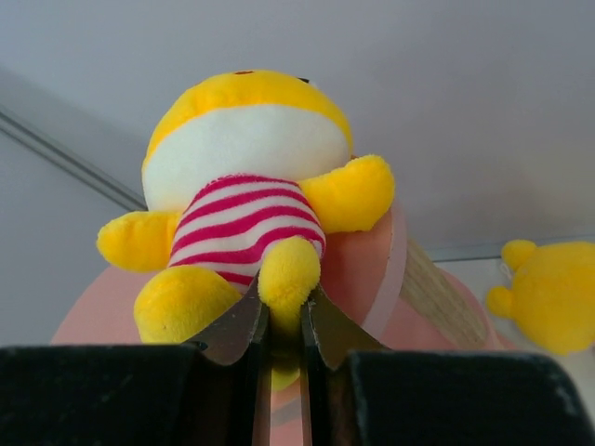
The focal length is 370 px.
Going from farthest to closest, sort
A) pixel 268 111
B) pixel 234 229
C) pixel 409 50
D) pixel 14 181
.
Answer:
pixel 14 181
pixel 409 50
pixel 268 111
pixel 234 229

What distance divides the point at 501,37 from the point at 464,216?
0.850ft

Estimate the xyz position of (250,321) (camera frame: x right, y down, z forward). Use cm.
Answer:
(-1.2, 2.4, 9.0)

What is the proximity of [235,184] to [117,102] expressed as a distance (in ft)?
1.38

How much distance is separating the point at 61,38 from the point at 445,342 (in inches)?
20.59

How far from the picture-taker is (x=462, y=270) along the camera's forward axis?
1.716 feet

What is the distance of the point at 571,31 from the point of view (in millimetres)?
272

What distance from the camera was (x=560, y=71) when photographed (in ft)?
0.98

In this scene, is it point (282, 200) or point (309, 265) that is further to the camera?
point (282, 200)

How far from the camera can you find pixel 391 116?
0.39 meters

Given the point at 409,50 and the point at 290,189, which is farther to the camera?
the point at 409,50

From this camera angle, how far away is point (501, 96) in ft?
1.09

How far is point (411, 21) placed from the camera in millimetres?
298

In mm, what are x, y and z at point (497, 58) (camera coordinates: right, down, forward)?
(169, -142, 303)

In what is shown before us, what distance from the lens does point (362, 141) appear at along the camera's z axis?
0.43m

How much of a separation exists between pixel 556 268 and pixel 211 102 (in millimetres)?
382

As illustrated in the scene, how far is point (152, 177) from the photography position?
0.19 meters

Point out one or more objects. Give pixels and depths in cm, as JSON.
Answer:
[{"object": "board", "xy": [366, 265], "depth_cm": 17.3}]
